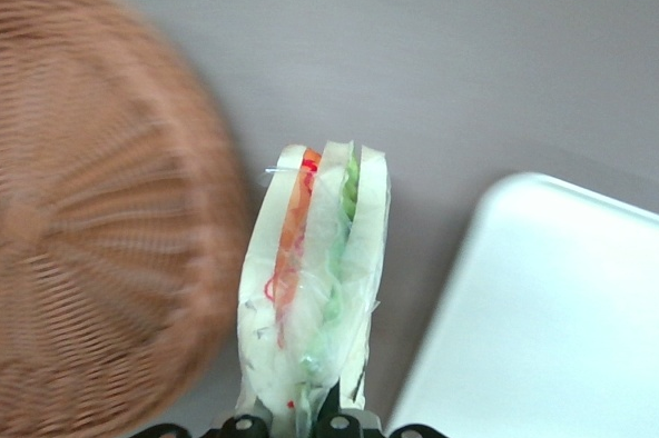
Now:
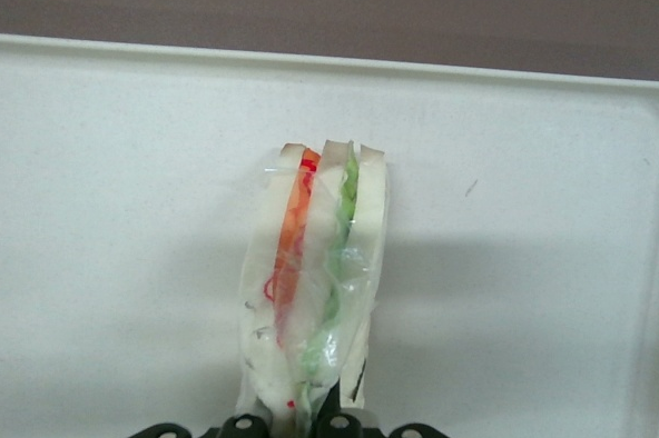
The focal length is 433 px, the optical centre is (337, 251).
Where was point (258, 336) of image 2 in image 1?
moved
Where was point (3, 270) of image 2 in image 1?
[480, 316]
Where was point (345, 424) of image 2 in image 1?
on the gripper
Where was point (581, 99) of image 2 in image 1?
out of view
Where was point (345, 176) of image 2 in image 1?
moved
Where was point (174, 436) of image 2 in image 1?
on the gripper
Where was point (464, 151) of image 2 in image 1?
out of view
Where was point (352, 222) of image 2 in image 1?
moved
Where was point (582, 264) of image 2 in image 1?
out of view
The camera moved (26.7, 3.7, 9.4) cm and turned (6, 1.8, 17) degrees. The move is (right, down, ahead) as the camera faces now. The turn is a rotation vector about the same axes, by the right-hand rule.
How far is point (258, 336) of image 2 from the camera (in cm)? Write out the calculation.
In image 1: it moved, so can't triangulate
Estimated depth ~ 13.4 cm
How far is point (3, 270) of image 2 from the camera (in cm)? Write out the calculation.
In image 1: (480, 316)
Lens distortion: small
Corrected for the turn = (480, 316) rotated by (-6, -1.8, -17) degrees = (487, 318)
Parallax in x = 487 - 3 = 484 px
Pixels from centre = 487 - 337 = 150 px
Depth = (focal length * move right - pixels from centre * move ahead) / parallax = (433 * 26.7 - 150 * 9.4) / 484 = (11561.1 - 1410) / 484 = 10151.1 / 484 = 21.0 cm
